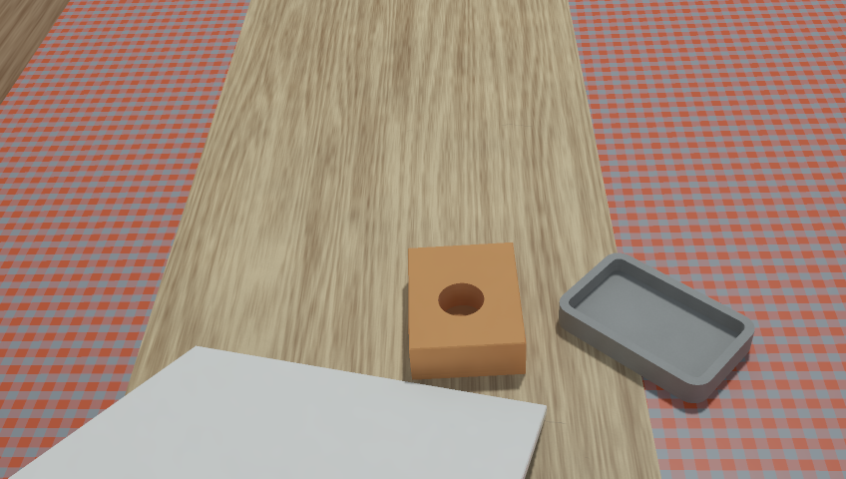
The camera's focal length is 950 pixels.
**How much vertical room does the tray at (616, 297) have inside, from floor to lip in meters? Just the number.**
0.008

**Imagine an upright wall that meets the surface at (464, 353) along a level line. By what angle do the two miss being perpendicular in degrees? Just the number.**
90

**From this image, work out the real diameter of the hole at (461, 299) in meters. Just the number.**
0.021

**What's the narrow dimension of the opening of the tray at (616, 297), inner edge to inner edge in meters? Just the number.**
0.042

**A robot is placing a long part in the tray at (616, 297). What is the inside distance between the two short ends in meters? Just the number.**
0.070

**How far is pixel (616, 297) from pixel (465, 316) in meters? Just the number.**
0.078

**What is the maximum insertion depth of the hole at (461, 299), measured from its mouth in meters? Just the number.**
0.015

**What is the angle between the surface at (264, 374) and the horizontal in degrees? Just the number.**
28

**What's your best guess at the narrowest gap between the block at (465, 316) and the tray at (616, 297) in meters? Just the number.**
0.019

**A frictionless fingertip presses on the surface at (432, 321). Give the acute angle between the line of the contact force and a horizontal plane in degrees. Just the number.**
90

